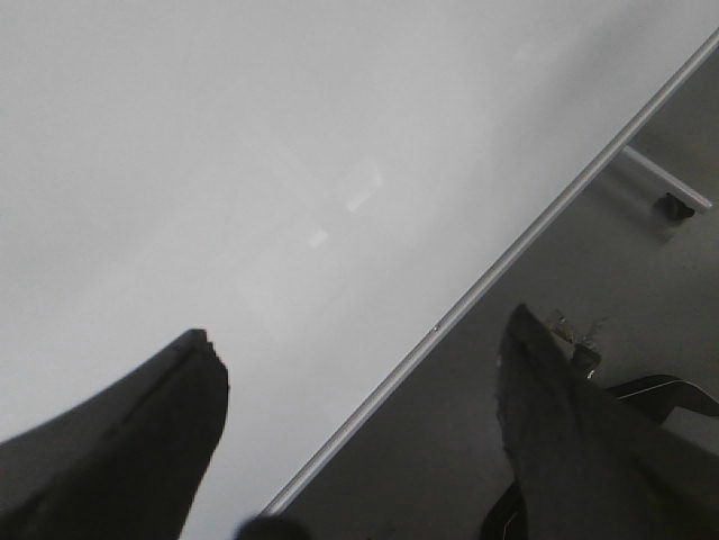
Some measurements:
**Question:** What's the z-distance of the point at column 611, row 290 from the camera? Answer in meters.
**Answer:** I'd estimate 1.161 meters.

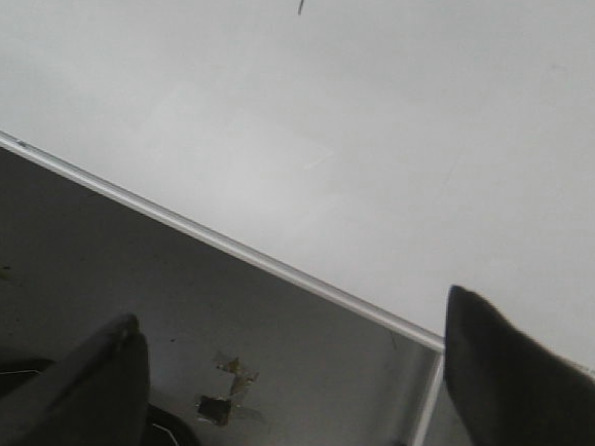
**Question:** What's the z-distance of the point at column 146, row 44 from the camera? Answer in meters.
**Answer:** I'd estimate 0.371 meters.

